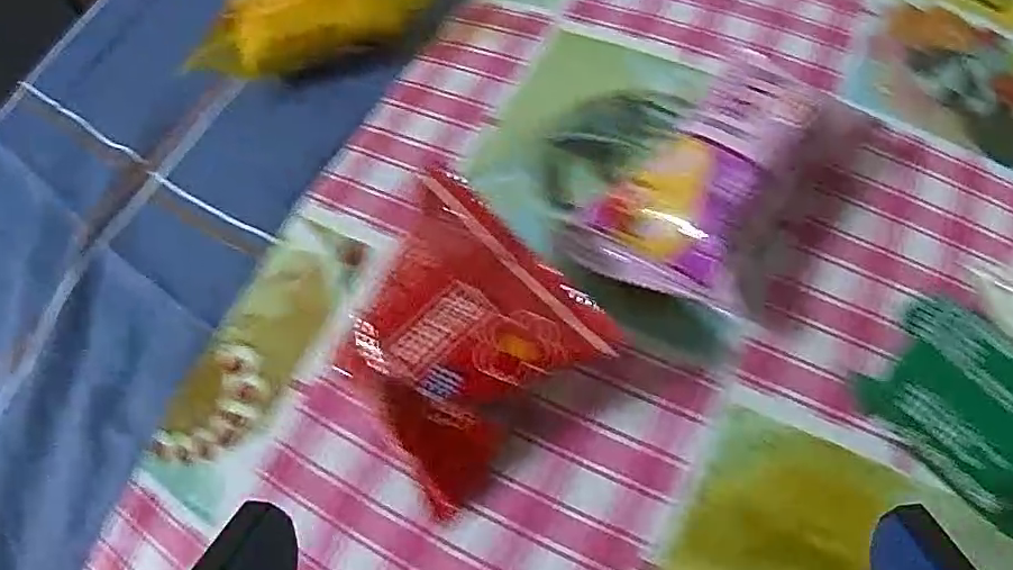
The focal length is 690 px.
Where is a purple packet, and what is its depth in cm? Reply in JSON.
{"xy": [695, 193], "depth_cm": 19.6}
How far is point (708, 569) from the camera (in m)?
0.19
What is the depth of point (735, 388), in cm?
20.9
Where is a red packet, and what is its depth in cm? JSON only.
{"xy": [471, 340], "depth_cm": 17.4}
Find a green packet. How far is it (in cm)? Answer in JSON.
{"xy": [976, 413], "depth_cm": 17.3}
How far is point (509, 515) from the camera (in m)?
0.20
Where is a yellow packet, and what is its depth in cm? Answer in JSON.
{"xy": [319, 19], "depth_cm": 25.6}
